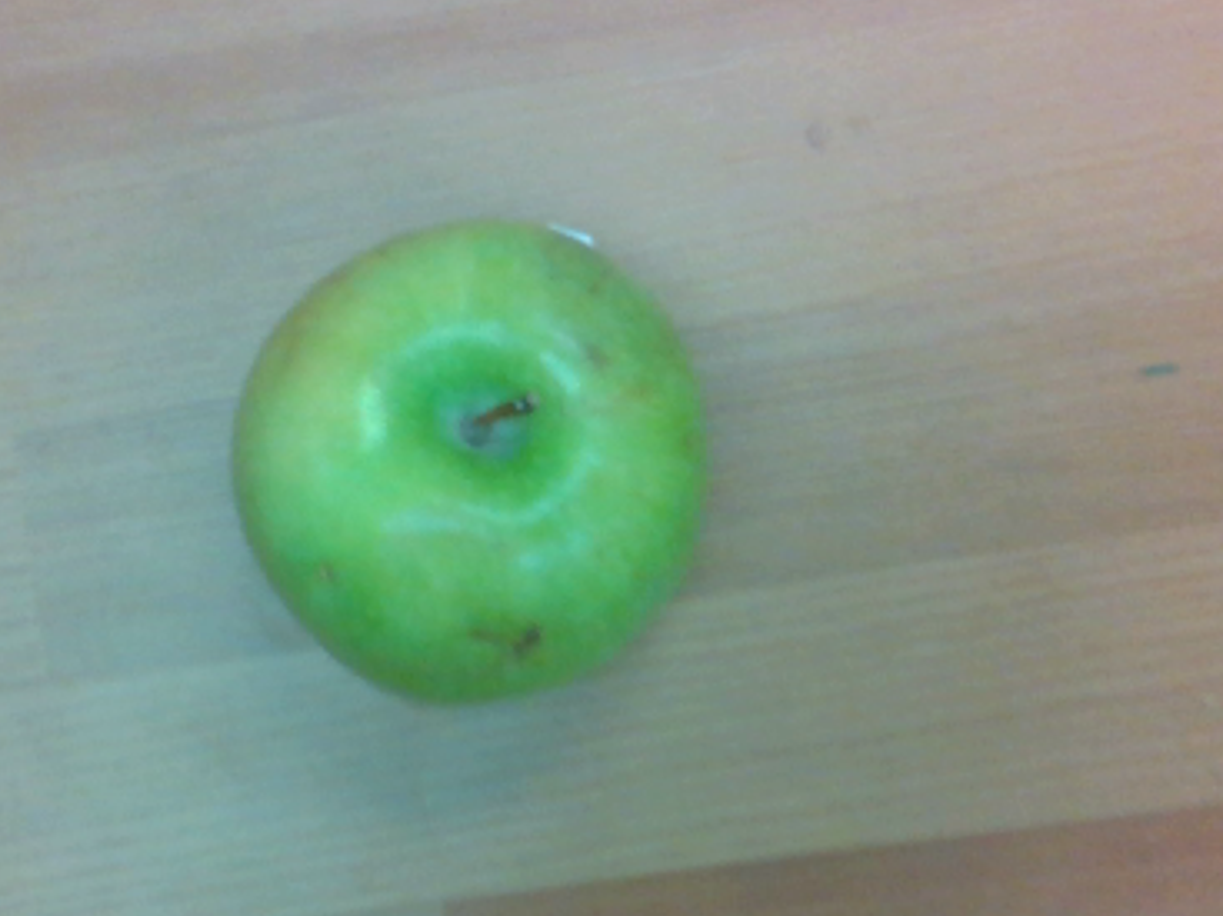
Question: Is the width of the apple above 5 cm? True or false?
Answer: true

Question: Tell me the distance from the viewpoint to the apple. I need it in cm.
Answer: ~26.7 cm

